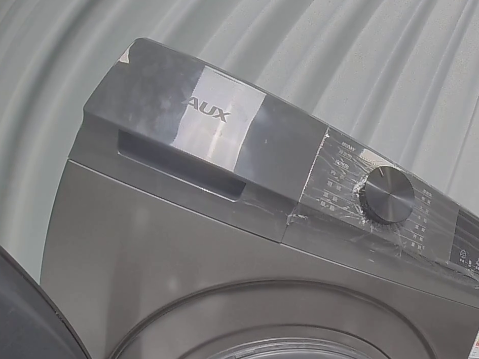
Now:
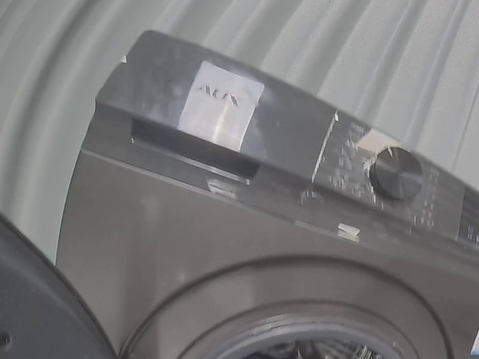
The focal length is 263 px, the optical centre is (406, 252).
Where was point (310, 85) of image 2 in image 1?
[308, 96]
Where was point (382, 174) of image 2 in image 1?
[372, 196]
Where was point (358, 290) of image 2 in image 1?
[345, 314]
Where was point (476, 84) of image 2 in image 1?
[475, 102]
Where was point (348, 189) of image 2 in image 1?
[336, 211]
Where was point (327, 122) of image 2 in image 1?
[317, 141]
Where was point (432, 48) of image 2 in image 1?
[432, 65]
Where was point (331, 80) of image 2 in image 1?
[330, 91]
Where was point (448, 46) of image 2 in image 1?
[448, 63]
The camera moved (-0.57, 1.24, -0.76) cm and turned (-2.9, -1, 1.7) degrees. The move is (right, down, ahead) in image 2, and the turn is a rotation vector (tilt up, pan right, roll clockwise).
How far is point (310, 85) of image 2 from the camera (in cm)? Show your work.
Match in image 1: (308, 96)
Lens distortion: too large to triangulate
Estimated depth: about 68.2 cm
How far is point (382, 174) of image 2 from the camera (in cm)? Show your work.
Match in image 1: (372, 196)
Lens distortion: small
Without the rotation = (372, 196) rotated by (2.9, 1, -1.7) degrees = (374, 183)
Disparity in y = 183 - 174 = 9 px, too small to triangulate
Estimated depth: about 25.9 cm
